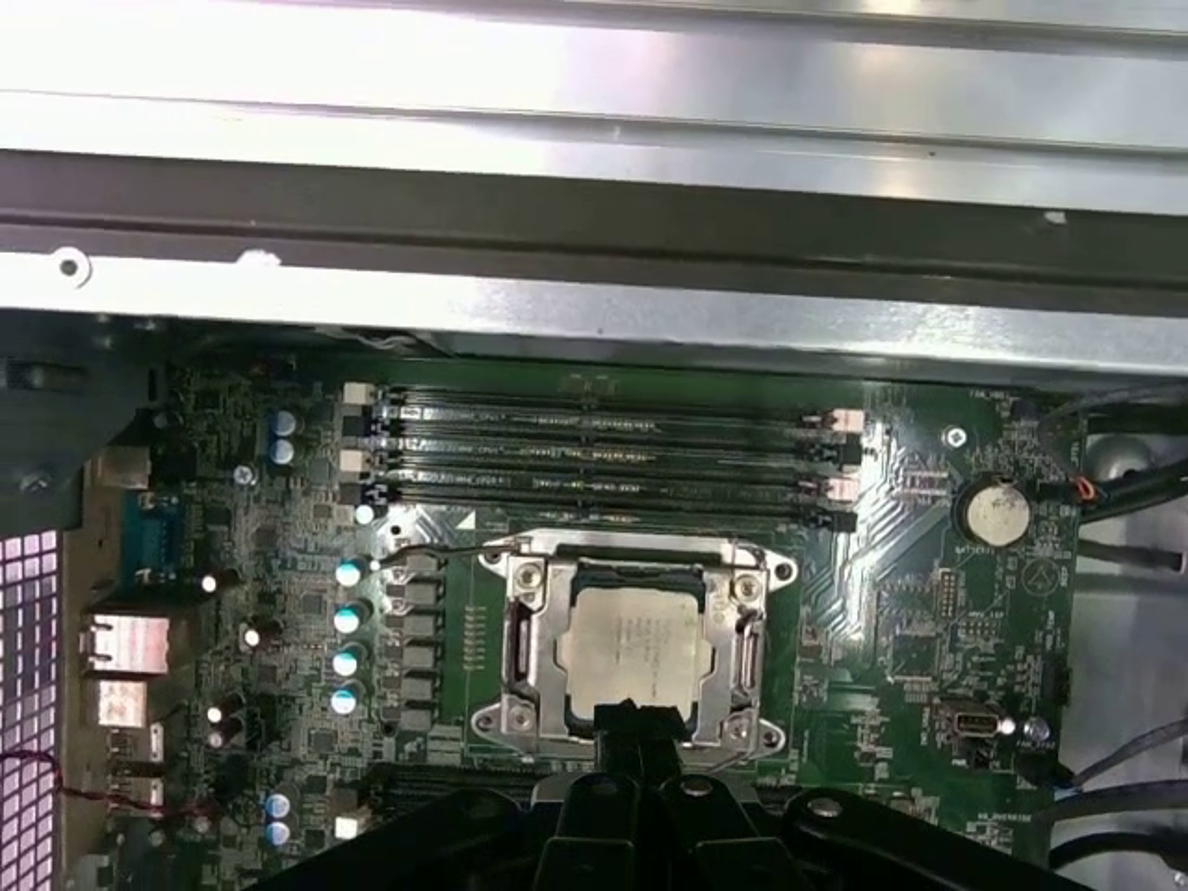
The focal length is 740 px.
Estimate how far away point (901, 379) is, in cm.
22.9
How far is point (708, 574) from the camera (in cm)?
23.4
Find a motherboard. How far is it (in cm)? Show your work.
Position in the image: (398, 567)
Edge pixels: (94, 626), (1070, 599)
Span in the image = √((1070 - 94)² + (626 - 599)²) = 976 px
Actual span ≈ 30.6 cm
Depth = focal length · actual span / span in the image = 740 · 30.6 / 976 = 23.2 cm
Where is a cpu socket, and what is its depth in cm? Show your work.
Position in the image: (654, 620)
Edge pixels: (504, 637), (761, 656)
Span in the image = √((761 - 504)² + (656 - 637)²) = 258 px
Actual span ≈ 8.3 cm
Depth = focal length · actual span / span in the image = 740 · 8.3 / 258 = 23.8 cm
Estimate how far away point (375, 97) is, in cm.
25.8
